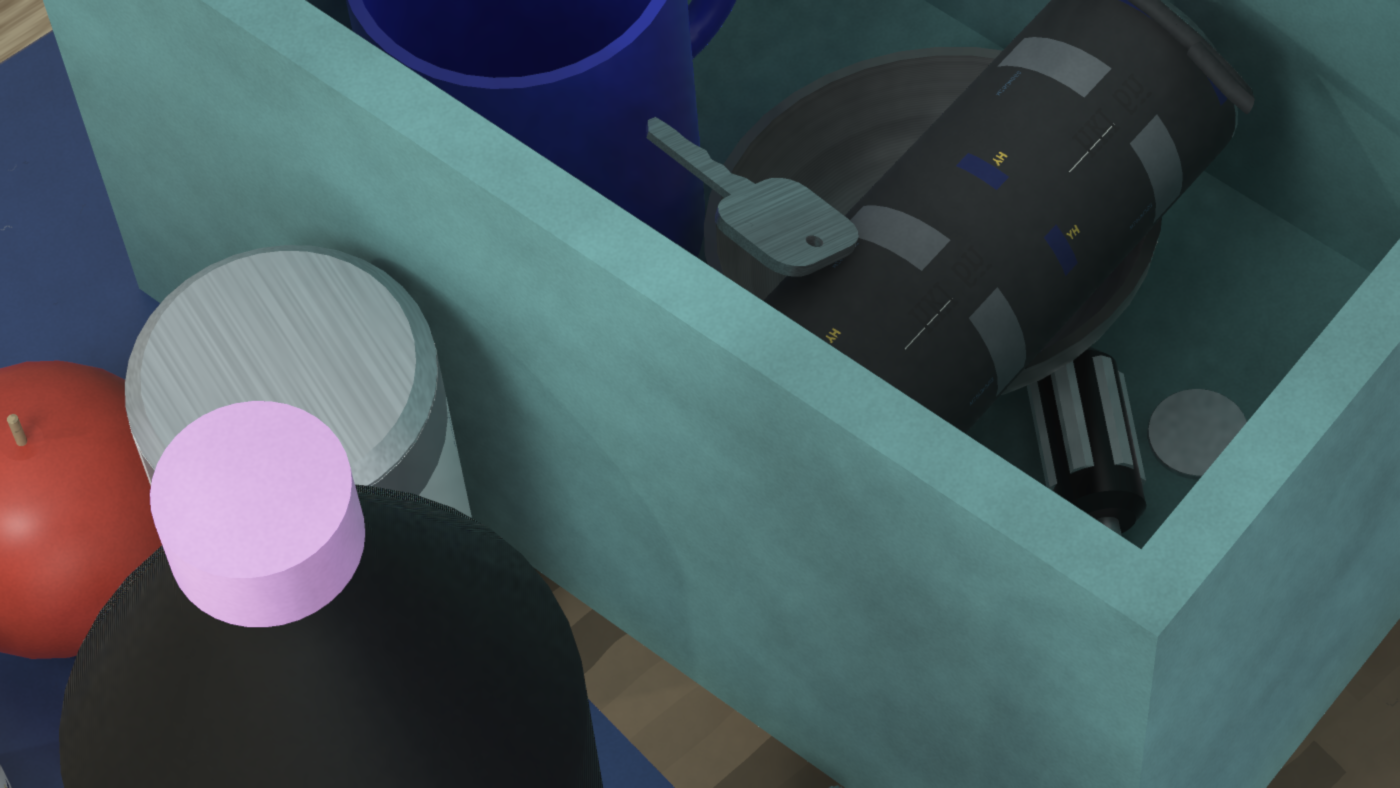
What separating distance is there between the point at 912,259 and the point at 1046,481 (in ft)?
0.29

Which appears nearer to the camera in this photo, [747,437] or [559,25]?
[747,437]

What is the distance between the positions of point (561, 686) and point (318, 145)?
0.21 meters

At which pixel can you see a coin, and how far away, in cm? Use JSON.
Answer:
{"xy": [1193, 430], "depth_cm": 90.7}

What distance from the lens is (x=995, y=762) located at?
0.80m

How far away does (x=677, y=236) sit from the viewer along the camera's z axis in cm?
91.8

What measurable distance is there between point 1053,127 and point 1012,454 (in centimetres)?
9.8

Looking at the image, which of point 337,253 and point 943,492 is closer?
point 943,492

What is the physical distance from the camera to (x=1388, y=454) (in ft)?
2.54

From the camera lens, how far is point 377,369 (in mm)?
790

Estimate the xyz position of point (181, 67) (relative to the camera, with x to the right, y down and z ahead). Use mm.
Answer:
(-112, -71, 817)

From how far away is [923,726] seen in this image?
2.654 ft

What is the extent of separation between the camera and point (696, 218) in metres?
0.93

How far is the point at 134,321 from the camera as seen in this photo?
0.94 meters

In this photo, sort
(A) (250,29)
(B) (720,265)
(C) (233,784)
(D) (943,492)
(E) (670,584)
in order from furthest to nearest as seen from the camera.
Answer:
1. (B) (720,265)
2. (E) (670,584)
3. (A) (250,29)
4. (D) (943,492)
5. (C) (233,784)

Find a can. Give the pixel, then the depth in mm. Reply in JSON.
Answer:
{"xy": [1016, 205], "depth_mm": 835}

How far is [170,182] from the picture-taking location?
2.871 ft

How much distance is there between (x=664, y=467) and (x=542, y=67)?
185 mm

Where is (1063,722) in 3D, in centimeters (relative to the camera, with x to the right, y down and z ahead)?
(7.3, 6.6, 75.6)
